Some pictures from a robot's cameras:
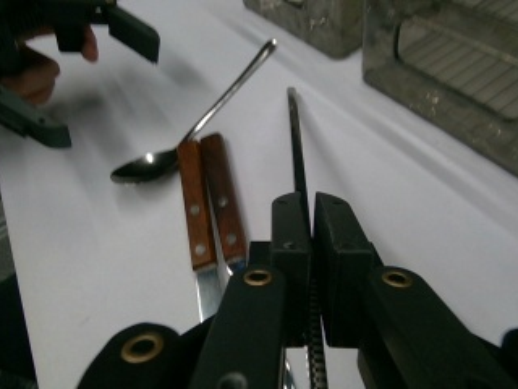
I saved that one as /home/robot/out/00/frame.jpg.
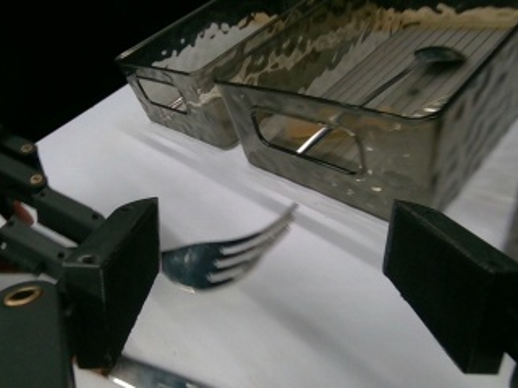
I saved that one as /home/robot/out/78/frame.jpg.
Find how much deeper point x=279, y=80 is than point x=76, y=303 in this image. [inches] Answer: 9.6 inches farther.
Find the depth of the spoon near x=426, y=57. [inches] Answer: About 11.7 inches.
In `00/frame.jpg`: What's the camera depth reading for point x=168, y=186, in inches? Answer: The depth is 9.5 inches.
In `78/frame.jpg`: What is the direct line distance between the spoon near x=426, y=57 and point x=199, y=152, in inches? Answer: About 8.2 inches, straight-line.
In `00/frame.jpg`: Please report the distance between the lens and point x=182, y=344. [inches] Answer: Looks like 2.3 inches.
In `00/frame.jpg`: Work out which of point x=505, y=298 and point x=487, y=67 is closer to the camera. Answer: The nearer one is point x=505, y=298.
